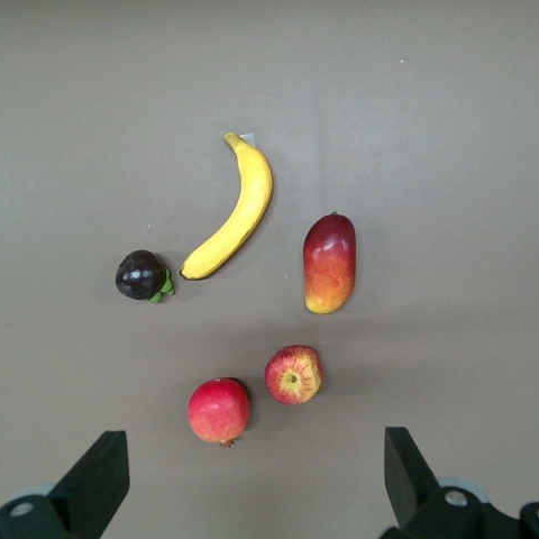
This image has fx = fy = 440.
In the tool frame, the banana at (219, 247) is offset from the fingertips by 7.2 centimetres to the left, 6.2 centimetres up and 37.6 centimetres forward.
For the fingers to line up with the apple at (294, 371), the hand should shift 1.9 centimetres to the right.
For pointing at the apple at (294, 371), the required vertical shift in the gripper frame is down.
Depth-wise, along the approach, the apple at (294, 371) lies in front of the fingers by 34.6 centimetres.
